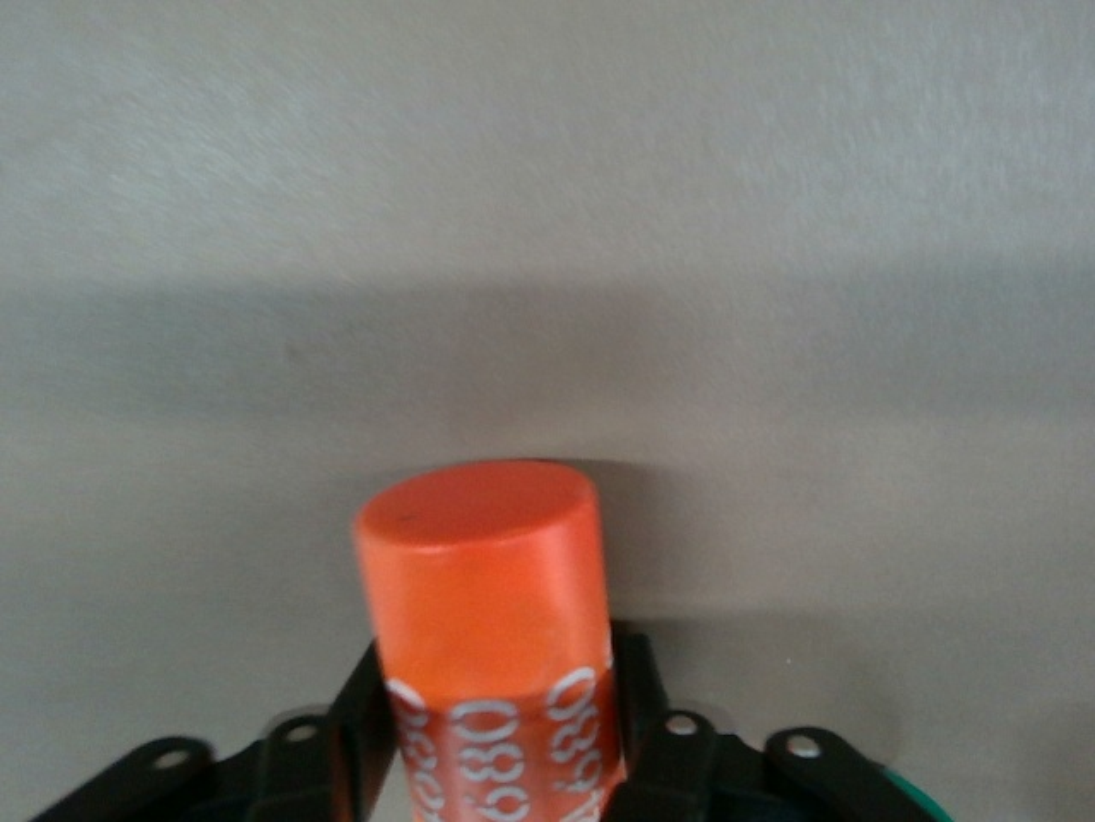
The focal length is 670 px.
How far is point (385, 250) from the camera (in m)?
0.139
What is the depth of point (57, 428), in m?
0.156
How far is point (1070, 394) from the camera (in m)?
0.133
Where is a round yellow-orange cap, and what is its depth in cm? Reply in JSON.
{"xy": [481, 552], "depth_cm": 11.3}
